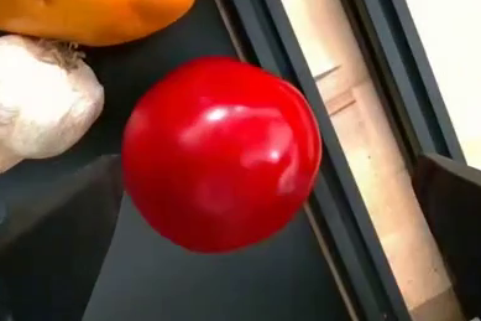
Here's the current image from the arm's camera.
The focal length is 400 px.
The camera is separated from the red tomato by 12.4 centimeters.
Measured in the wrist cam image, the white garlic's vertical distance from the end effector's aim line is 0.8 centimeters up.
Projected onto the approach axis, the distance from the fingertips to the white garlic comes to 3.2 centimeters.
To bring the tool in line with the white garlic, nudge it left.
